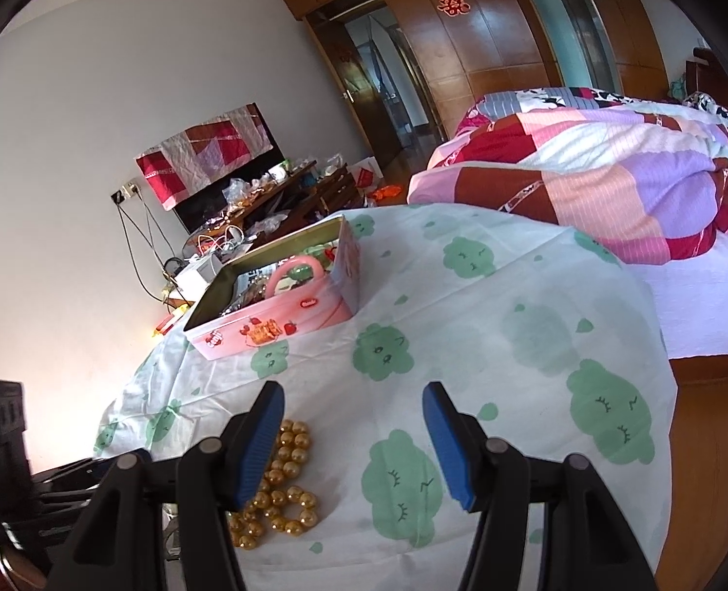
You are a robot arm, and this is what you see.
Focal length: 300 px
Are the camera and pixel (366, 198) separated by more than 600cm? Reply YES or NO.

NO

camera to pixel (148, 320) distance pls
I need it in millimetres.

1270mm

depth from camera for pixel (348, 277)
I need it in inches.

11in

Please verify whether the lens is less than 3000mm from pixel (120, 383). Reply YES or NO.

YES

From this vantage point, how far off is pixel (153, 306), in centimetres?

130cm

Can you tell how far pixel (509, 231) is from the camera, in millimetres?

258mm

